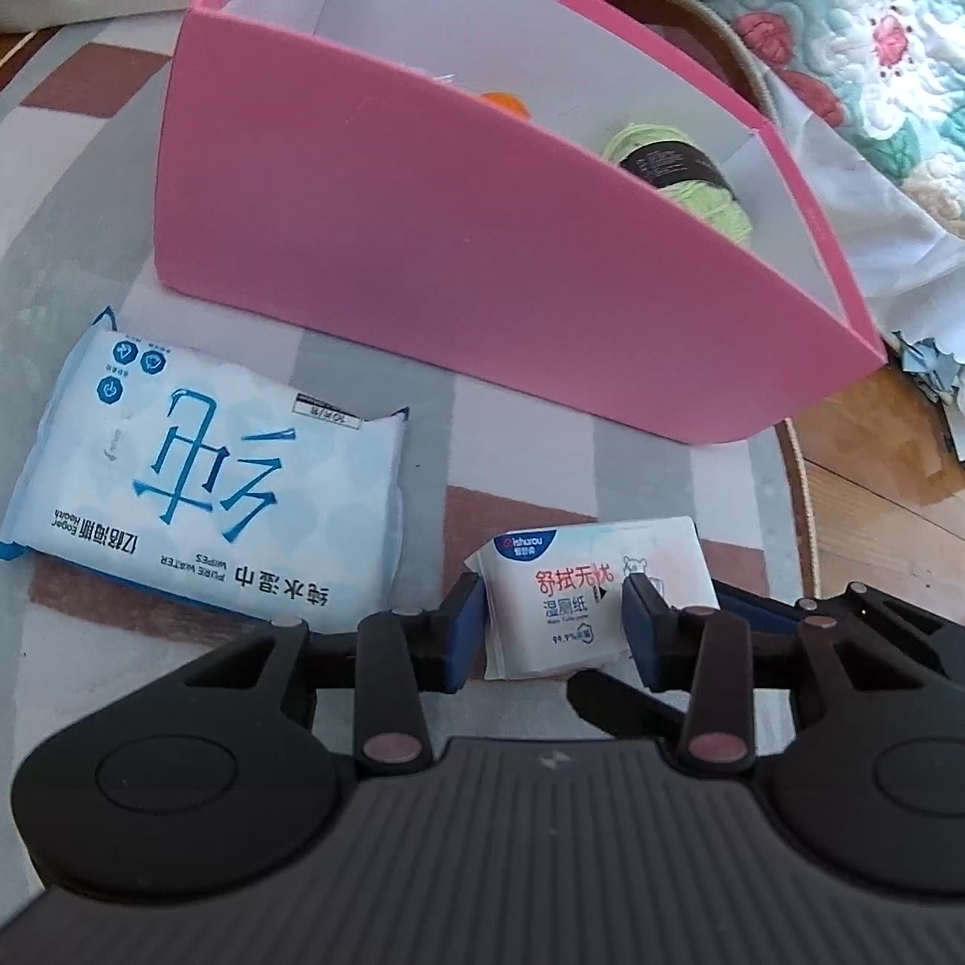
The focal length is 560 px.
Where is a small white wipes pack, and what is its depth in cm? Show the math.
Position in the image: (552, 584)
Edges: (581, 524), (605, 662)
Size in pixels = √((605 - 581)² + (662 - 524)²) = 140 px
Physical size ≈ 4.1 cm
Distance from the camera = focal length × physical size / size in pixels = 560 × 4.1 / 140 = 16.4 cm
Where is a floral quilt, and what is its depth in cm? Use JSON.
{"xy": [903, 72], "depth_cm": 26.4}
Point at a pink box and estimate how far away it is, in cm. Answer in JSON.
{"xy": [342, 192], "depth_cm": 13.3}
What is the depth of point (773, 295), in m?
0.176
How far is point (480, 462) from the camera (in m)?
0.210
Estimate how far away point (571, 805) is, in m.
0.051
